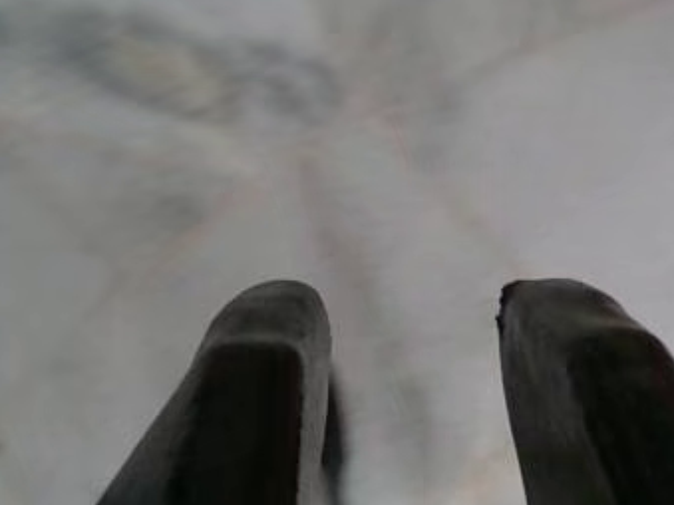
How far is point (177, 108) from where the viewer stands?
695 mm

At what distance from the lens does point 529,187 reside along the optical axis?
65.7cm

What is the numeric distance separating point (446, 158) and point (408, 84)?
0.071 metres

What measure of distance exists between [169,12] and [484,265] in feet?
1.148

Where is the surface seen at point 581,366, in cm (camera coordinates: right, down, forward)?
(2.2, 1.0, 7.0)

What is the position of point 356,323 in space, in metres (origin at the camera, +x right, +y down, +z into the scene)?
(0.017, 0.058, 0.663)

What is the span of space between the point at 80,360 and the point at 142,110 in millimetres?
218

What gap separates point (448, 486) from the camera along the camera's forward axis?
0.646 meters

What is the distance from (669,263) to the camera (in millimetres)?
641

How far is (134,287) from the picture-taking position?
0.684m

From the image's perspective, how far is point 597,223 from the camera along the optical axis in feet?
2.130

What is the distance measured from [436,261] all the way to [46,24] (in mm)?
420

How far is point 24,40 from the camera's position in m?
0.757

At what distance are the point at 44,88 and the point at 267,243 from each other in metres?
0.252

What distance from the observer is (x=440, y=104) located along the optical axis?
671 millimetres

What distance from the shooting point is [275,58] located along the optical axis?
0.689 metres

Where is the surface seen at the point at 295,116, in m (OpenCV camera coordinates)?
(-0.035, -0.116, 0.682)

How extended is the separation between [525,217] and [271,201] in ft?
0.699
